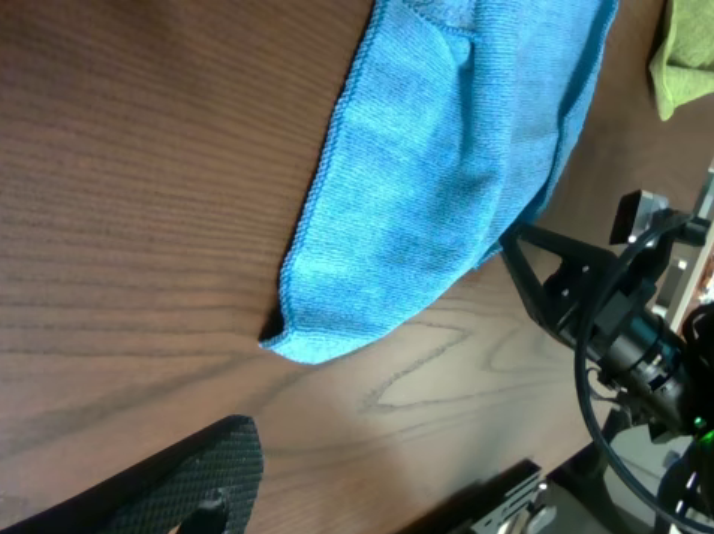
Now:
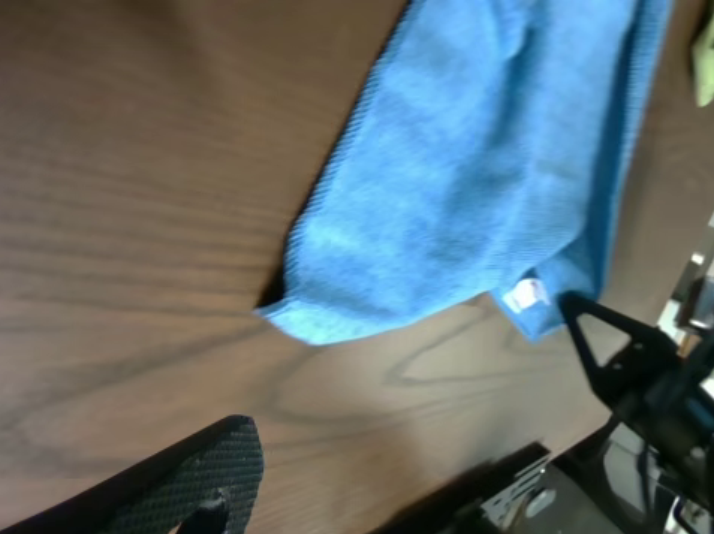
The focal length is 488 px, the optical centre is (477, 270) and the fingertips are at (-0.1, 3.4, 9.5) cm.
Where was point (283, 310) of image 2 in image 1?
[285, 341]
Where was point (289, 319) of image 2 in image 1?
[291, 348]
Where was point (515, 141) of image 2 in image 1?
[482, 143]
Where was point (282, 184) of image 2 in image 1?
[265, 222]
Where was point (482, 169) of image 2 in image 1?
[460, 177]
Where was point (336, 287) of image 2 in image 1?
[331, 311]
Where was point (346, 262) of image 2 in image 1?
[337, 287]
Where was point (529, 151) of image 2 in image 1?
[498, 150]
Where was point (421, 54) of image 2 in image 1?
[380, 85]
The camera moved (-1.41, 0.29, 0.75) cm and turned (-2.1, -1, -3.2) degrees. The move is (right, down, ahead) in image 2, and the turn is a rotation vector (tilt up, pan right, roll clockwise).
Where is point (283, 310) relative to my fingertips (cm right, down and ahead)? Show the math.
Match in image 1: (285, 341)
Lens distortion: small
With the camera's turn undone = (285, 341) rotated by (2.1, 1, 3.2) degrees = (292, 312)
Parallax in x = 292 - 283 = 9 px, too small to triangulate
Depth ≈ 21.2 cm
Right of the camera = (x - centre x) * depth / focal length = (283 - 477) * 21.2 / 488 = -8.4 cm
Down from the camera = (y - centre y) * depth / focal length = (310 - 270) * 21.2 / 488 = 1.7 cm
From the fingertips = (right, down, depth) - fingertips = (-8.4, 1.7, 21.2) - (-0.1, 3.4, 9.5) = (-8.3, -1.7, 11.7) cm
Between the fingers? no
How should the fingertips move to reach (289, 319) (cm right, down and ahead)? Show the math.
Match in image 1: (291, 348)
Lens distortion: small
With the camera's turn undone = (291, 348) rotated by (2.1, 1, 3.2) degrees = (298, 319)
Parallax in x = 298 - 289 = 9 px, too small to triangulate
Depth ≈ 21.7 cm
Right of the camera = (x - centre x) * depth / focal length = (289 - 477) * 21.7 / 488 = -8.4 cm
Down from the camera = (y - centre y) * depth / focal length = (319 - 270) * 21.7 / 488 = 2.2 cm
From the fingertips = (right, down, depth) - fingertips = (-8.4, 2.2, 21.7) - (-0.1, 3.4, 9.5) = (-8.3, -1.2, 12.2) cm
Between the fingers? no
